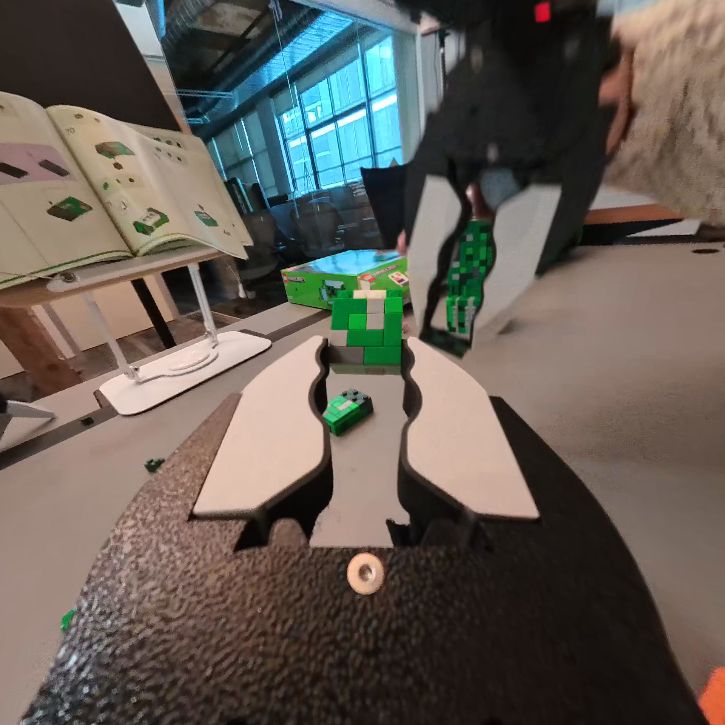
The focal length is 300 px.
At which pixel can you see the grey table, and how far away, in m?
(588, 392), 0.280 m

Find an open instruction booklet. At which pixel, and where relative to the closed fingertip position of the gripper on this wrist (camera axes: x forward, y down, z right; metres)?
[98,188], offset (0.215, -0.196, -0.312)

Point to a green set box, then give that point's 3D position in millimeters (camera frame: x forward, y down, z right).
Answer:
(345,278), at (543, -149, -31)

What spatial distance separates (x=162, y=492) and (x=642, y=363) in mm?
403

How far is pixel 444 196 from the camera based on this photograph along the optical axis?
175mm

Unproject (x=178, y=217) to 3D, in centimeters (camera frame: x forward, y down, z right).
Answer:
(38.5, -18.4, -23.3)

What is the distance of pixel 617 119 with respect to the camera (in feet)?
0.55

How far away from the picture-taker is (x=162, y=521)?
0.198 feet

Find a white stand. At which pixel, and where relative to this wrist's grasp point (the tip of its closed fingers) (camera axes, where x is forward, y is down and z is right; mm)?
(184, 369), offset (313, 19, -268)

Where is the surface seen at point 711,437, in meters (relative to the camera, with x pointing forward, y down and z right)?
(0.218, 0.053, 0.250)

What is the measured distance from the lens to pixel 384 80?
4033 mm

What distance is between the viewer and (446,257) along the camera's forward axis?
0.645 ft

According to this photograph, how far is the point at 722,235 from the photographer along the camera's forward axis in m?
0.62

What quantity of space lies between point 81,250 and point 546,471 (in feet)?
1.51

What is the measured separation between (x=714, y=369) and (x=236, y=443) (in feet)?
1.34

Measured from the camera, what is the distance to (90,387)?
18.69 inches

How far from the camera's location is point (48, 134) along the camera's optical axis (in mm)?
329

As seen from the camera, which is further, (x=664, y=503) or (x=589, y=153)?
(x=664, y=503)

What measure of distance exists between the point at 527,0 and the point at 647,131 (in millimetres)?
112

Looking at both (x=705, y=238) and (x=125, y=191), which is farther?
(x=705, y=238)

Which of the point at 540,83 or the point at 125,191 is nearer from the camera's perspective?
the point at 540,83
